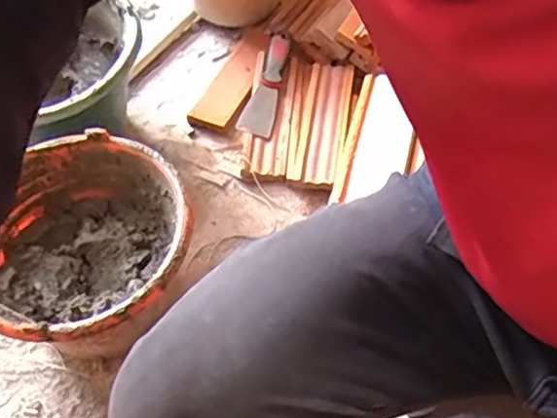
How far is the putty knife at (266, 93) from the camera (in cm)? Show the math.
Edges: (288, 39), (251, 134)
Actual span across the view ≈ 15.1 cm
Span in pixels = √((288 - 251)² + (134 - 39)²) = 102 px
Focal length ≈ 620 px
Distance = focal length × actual span / span in pixels = 620 × 15.1 / 102 = 91.8 cm
